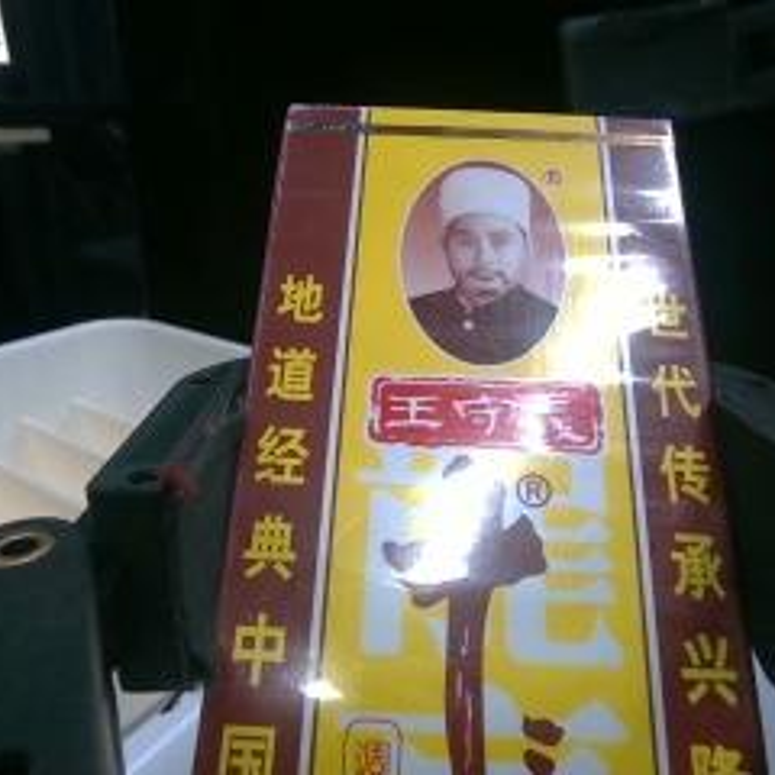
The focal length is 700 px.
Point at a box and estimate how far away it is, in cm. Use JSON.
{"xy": [482, 602], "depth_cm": 6.9}
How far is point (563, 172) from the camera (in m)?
0.09
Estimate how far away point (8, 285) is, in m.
2.16
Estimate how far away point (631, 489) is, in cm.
7.4
